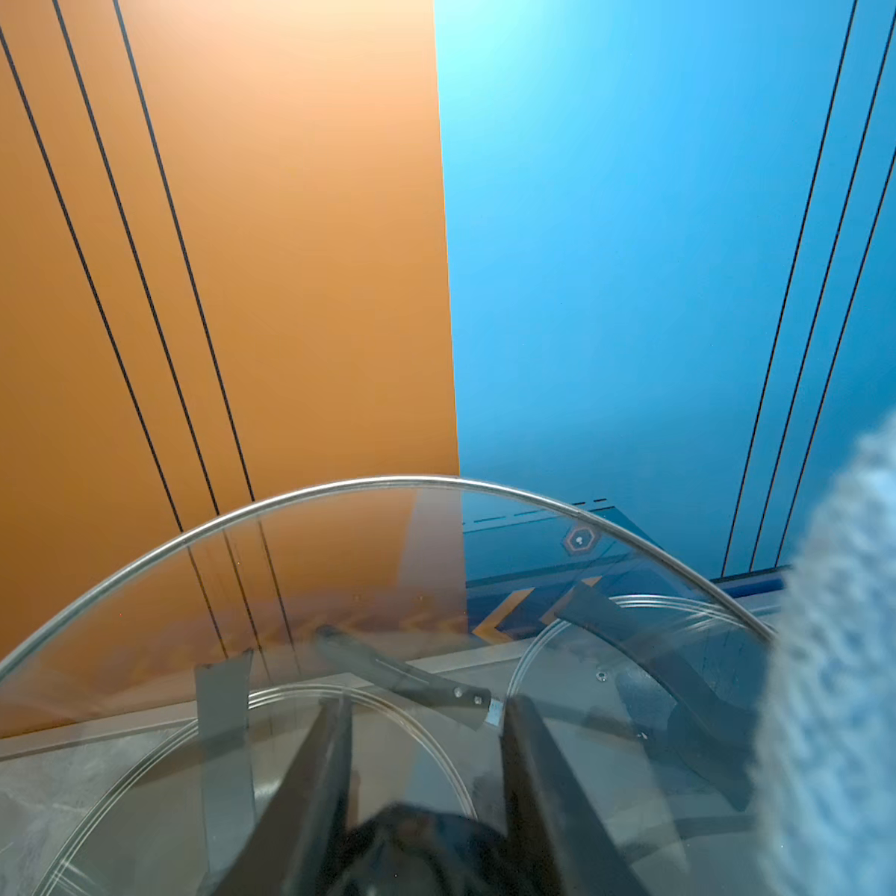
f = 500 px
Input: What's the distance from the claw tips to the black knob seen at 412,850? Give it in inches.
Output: About 1.5 inches straight-line.
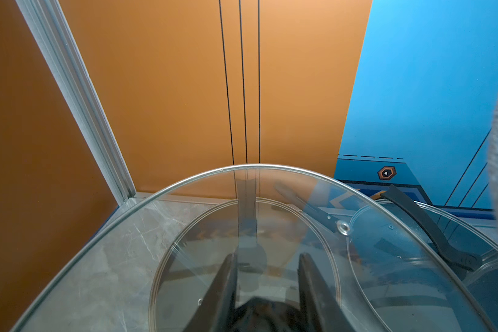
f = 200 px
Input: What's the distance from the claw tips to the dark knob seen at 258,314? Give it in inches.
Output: About 0.8 inches straight-line.
